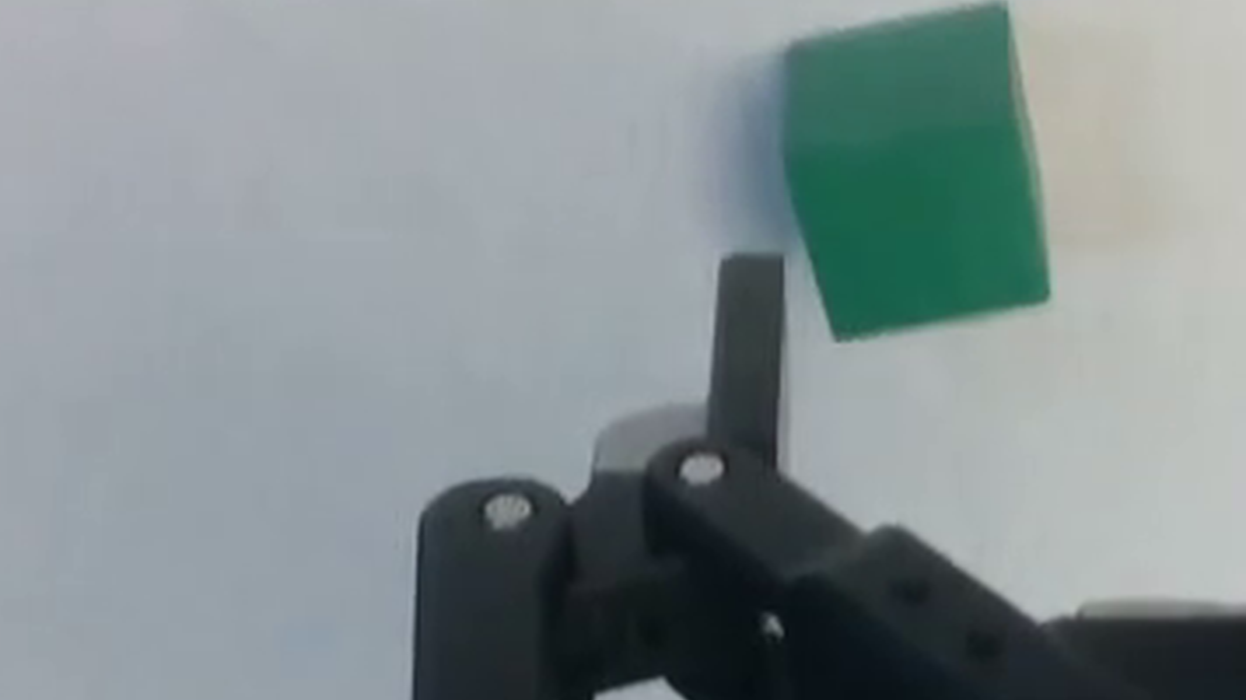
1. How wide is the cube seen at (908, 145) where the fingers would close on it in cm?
5.1
